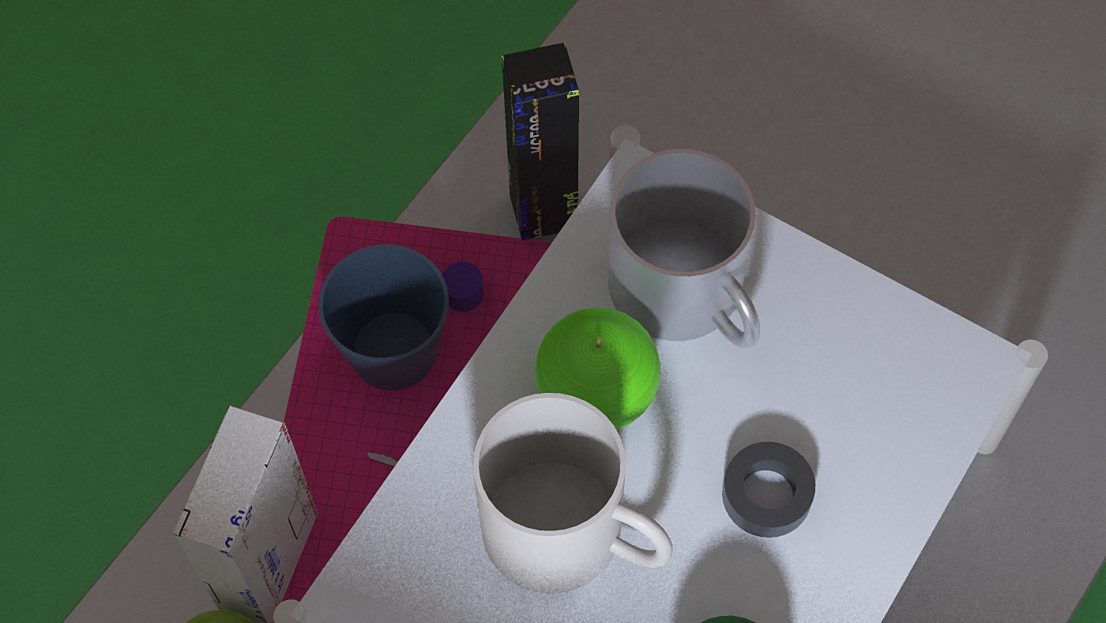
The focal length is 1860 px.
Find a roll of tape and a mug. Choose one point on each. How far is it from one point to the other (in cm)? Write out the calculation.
Roll of tape: at (779, 464), depth ~ 113.6 cm
Mug: at (682, 234), depth ~ 121.6 cm
Gap across the image ~ 15.4 cm
Depth gap = 121.6 - 113.6 = 8.0 cm
Straight-line distance = sqrt(gap across the image**2 + depth gap**2) = sqrt(15.4**2 + 8.0**2) = 17.4 cm
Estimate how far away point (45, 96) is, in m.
2.33
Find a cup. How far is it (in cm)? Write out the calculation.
Location: (385, 314)
Edge pixels: (347, 256), (432, 366)
Apparent span = sqrt((432 - 347)**2 + (366 - 256)**2) = 139 px
Physical span ~ 9.8 cm
Distance from the camera = focal length * physical span / apparent span = 1860 * 9.8 / 139 = 131.1 cm
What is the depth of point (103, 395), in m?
2.15
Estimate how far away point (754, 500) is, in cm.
114.2
